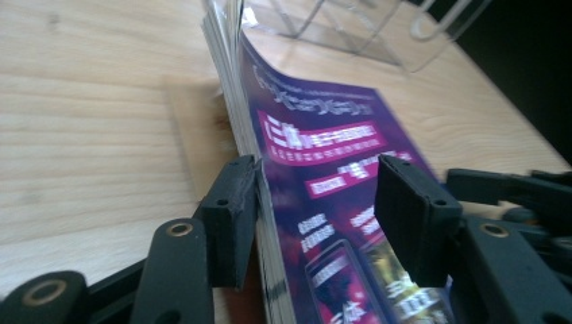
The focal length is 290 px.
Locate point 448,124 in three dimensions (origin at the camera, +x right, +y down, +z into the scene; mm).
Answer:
(180, -40, 319)

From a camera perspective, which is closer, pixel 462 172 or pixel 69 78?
pixel 69 78

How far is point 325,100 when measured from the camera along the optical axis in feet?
0.685

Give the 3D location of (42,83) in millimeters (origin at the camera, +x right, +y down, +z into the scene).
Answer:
(-109, -35, 130)

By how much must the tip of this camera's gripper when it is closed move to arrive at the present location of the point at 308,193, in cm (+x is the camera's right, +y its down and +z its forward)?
(0.1, 0.9, 3.3)

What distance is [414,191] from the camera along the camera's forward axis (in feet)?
0.226

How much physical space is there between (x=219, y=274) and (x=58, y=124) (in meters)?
0.104

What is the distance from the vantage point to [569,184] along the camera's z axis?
20.1 centimetres

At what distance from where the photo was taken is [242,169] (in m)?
0.092

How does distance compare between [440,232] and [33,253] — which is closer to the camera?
[440,232]

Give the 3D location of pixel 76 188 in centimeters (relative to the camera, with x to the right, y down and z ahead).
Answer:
(-8.2, 1.1, 11.3)

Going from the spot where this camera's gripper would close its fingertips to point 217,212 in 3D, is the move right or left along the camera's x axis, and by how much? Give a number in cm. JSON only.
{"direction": "left", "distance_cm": 2.7}

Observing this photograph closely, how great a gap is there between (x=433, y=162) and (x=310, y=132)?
0.444ft

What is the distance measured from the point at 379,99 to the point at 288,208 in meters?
0.171

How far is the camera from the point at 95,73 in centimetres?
14.6

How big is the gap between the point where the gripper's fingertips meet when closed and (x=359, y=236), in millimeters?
51

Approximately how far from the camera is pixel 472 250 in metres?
0.055

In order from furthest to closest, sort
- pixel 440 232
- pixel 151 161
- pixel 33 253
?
pixel 151 161
pixel 33 253
pixel 440 232

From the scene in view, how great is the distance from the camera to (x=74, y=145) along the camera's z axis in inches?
4.81

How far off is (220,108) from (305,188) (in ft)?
0.231

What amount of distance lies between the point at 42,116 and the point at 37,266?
0.208ft

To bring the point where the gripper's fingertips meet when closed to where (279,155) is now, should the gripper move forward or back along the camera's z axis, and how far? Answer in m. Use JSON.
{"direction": "forward", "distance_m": 0.028}

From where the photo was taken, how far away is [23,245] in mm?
97

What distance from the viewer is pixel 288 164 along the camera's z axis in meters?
0.147

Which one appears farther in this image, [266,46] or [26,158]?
[266,46]

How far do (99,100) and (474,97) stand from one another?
1.582 ft

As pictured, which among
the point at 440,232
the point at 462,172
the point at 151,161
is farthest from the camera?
the point at 462,172
